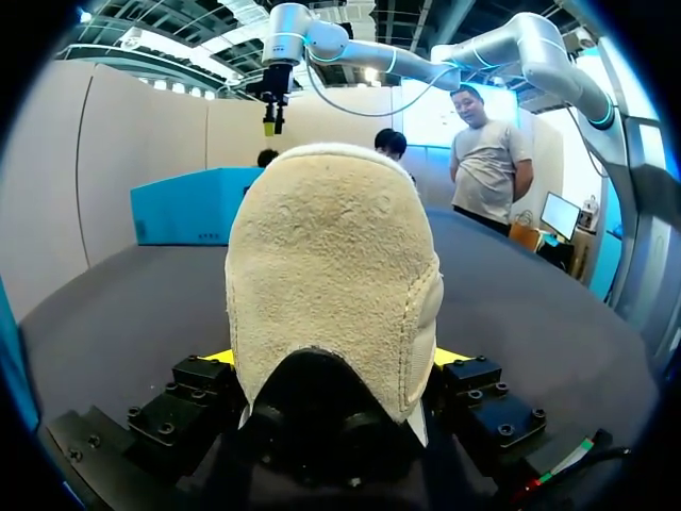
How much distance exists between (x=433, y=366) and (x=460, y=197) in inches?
46.45

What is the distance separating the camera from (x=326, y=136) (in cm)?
214.5

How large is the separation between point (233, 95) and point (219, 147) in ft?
11.12

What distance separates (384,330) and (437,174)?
1.96 m

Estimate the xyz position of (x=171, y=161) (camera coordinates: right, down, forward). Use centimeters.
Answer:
(-156.3, -93.1, 152.8)

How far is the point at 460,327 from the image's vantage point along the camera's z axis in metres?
0.17

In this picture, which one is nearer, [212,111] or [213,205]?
[213,205]

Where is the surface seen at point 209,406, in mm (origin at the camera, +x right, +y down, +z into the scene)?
(-40, 45, 51)

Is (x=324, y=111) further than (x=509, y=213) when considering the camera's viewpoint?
Yes

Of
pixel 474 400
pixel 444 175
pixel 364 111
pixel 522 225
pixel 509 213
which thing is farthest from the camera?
pixel 364 111

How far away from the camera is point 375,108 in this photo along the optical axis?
188.5 cm

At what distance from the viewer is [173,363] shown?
0.12 m

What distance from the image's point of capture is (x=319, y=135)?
2.17 metres

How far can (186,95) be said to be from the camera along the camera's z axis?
137.0 cm

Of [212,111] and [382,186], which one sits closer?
[382,186]

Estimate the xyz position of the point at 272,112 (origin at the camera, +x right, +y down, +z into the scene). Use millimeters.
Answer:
(-147, -333, 411)

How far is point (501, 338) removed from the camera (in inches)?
5.85

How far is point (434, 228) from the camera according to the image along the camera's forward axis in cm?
52.5

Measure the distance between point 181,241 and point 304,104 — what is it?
2454mm

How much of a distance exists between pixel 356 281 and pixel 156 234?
1.706 ft

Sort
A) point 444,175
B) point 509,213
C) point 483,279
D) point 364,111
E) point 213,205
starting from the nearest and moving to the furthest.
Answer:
point 483,279 < point 213,205 < point 509,213 < point 444,175 < point 364,111

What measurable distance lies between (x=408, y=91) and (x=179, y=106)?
7.078 feet

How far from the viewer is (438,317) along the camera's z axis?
7.26 inches
